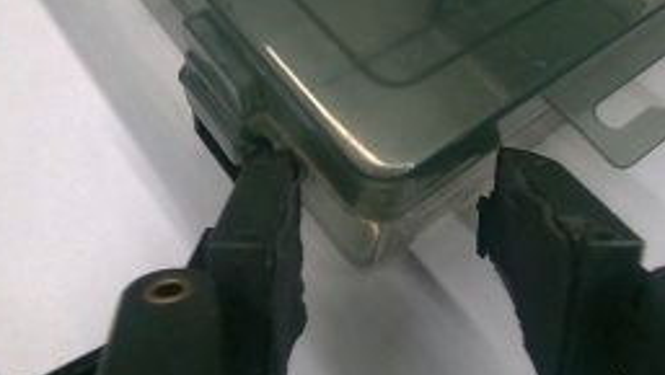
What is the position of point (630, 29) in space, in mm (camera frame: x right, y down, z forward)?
(49, -26, 89)

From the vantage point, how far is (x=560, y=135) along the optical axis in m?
0.137

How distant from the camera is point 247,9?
0.087 meters

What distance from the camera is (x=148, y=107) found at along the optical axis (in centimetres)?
14.3

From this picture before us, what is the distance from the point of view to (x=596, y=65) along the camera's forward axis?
3.54 inches

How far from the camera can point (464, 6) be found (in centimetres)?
8.9

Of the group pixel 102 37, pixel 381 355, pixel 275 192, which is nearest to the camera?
pixel 275 192

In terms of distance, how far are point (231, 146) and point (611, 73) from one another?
68 mm

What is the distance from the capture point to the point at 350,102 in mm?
79

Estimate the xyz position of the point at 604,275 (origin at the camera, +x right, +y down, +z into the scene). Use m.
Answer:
(0.032, 0.010, 0.066)

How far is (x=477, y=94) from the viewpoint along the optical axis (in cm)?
8.1

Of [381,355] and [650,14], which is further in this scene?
[381,355]

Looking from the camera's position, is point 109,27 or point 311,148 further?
point 109,27

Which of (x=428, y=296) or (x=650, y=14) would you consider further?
(x=428, y=296)

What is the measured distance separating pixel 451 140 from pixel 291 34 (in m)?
0.029

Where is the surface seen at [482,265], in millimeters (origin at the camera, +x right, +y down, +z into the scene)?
(34, 17, 126)

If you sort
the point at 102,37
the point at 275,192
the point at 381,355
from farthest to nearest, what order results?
the point at 102,37 → the point at 381,355 → the point at 275,192

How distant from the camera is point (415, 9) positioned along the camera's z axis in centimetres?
8.8

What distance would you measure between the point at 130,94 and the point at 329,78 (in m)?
0.082

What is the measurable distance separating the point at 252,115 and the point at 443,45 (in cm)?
3.2

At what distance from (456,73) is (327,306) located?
6.0cm

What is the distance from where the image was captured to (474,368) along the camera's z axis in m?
0.115
